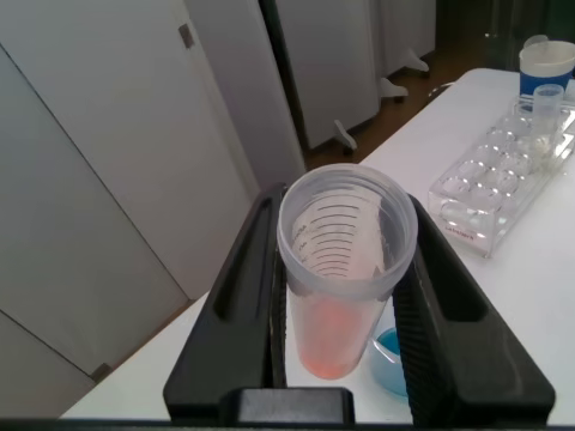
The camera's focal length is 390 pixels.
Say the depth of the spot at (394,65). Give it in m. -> about 2.2 m
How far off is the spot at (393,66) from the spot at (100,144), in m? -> about 1.8 m
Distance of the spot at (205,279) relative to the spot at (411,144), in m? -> about 1.0 m
